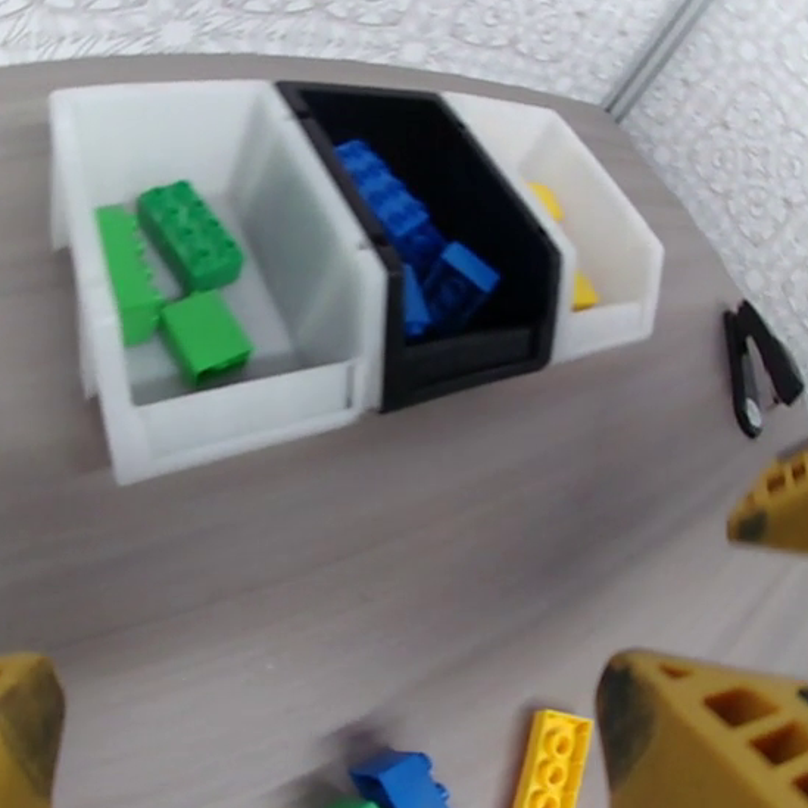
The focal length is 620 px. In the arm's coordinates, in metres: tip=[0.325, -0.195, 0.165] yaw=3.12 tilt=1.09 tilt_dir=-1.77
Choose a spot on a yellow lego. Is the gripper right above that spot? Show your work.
Yellow lego: pixel (560, 736)
Going straight down, the gripper lands at: (192, 728)
Error right in the picture ≈ 0.169 m
Error up in the picture ≈ -0.010 m
Picture right, in the arm's axes = (cos(yaw), sin(yaw)) = (cos(3.12), sin(3.12)) = (-1.000, 0.022)
Picture up, in the arm's axes = (-sin(yaw), cos(yaw)) = (-0.022, -1.000)
Move = error right * picture right + error up * picture up = 0.169 * (-1.000, 0.022) + (-0.010) * (-0.022, -1.000) = (-0.169, 0.014) m
Target = tip + move = (0.325, -0.195) + (-0.169, 0.014) = (0.156, -0.181) m
Distance to move = sqrt((-0.169)^2 + 0.014^2) = 0.170 m
Lined up (within 0.02 m)? 0.170 >= 0.02, so no
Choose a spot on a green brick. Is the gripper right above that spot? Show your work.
Green brick: pixel (205, 258)
Going straight down, the gripper lands at: (192, 728)
Error right in the picture ≈ -0.018 m, after correcting for the viewing angle (in raw pixels, the point is right of the landing spot)
Error up in the picture ≈ 0.210 m
Picture right, in the arm's axes = (cos(yaw), sin(yaw)) = (cos(3.12), sin(3.12)) = (-1.000, 0.022)
Picture up, in the arm's axes = (-sin(yaw), cos(yaw)) = (-0.022, -1.000)
Move = error right * picture right + error up * picture up = -0.018 * (-1.000, 0.022) + 0.210 * (-0.022, -1.000) = (0.013, -0.210) m
Target = tip + move = (0.325, -0.195) + (0.013, -0.210) = (0.338, -0.405) m
Distance to move = sqrt(0.013^2 + (-0.210)^2) = 0.210 m
Lined up (within 0.02 m)? 0.210 >= 0.02, so no
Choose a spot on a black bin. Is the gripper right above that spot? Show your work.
Black bin: pixel (412, 130)
Going straight down, the gripper lands at: (192, 728)
Error right in the picture ≈ 0.092 m
Error up in the picture ≈ 0.333 m
Picture right, in the arm's axes = (cos(yaw), sin(yaw)) = (cos(3.12), sin(3.12)) = (-1.000, 0.022)
Picture up, in the arm's axes = (-sin(yaw), cos(yaw)) = (-0.022, -1.000)
Move = error right * picture right + error up * picture up = 0.092 * (-1.000, 0.022) + 0.333 * (-0.022, -1.000) = (-0.099, -0.331) m
Target = tip + move = (0.325, -0.195) + (-0.099, -0.331) = (0.226, -0.526) m
Distance to move = sqrt((-0.099)^2 + (-0.331)^2) = 0.345 m
Lined up (within 0.02 m)? 0.345 >= 0.02, so no
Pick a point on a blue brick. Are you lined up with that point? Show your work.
Blue brick: pixel (462, 283)
Going straight down, the gripper lands at: (192, 728)
Error right in the picture ≈ 0.115 m
Error up in the picture ≈ 0.218 m
Picture right, in the arm's axes = (cos(yaw), sin(yaw)) = (cos(3.12), sin(3.12)) = (-1.000, 0.022)
Picture up, in the arm's axes = (-sin(yaw), cos(yaw)) = (-0.022, -1.000)
Move = error right * picture right + error up * picture up = 0.115 * (-1.000, 0.022) + 0.218 * (-0.022, -1.000) = (-0.120, -0.215) m
Target = tip + move = (0.325, -0.195) + (-0.120, -0.215) = (0.205, -0.410) m
Distance to move = sqrt((-0.120)^2 + (-0.215)^2) = 0.246 m
Lined up (within 0.02 m)? 0.246 >= 0.02, so no
